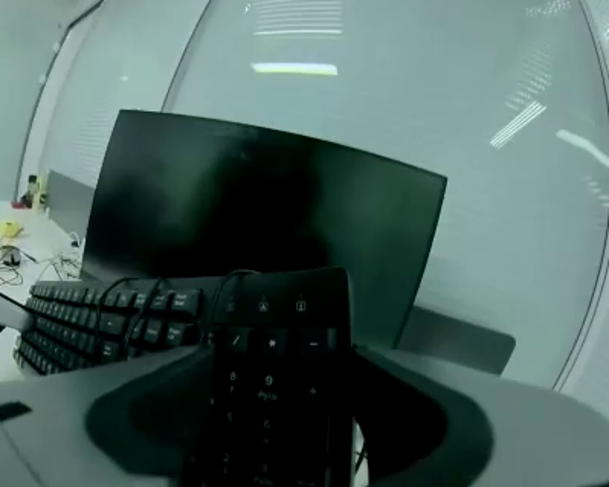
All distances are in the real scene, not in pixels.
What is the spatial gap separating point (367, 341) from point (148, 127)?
516 millimetres

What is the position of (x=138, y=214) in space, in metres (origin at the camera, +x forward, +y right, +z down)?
(0.342, -0.290, -0.049)

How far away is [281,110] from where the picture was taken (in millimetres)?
488

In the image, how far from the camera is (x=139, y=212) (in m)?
0.341

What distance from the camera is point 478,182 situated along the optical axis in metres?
0.390

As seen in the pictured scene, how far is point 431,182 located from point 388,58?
334 mm

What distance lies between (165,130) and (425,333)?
1.900 feet

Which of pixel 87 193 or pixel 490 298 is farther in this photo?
pixel 87 193

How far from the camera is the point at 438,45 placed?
1.257 ft

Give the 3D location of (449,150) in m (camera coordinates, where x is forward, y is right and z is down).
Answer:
(0.401, 0.289, -0.179)

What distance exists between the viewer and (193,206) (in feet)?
1.099

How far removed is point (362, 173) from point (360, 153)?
3.0cm

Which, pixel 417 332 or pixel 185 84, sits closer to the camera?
pixel 417 332

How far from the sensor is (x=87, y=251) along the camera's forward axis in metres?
0.353

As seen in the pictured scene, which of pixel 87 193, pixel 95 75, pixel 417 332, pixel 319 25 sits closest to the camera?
pixel 417 332

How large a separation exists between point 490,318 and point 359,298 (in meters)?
0.307

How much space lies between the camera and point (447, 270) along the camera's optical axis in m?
0.413

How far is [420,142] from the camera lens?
416 mm

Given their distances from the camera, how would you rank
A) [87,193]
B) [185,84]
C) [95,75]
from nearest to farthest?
[185,84] → [87,193] → [95,75]

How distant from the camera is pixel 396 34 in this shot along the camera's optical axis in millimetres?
406

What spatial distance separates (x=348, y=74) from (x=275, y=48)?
8.69 inches

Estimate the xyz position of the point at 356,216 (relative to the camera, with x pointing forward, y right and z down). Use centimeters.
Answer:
(32.3, 7.4, -3.8)

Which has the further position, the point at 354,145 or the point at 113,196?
the point at 354,145
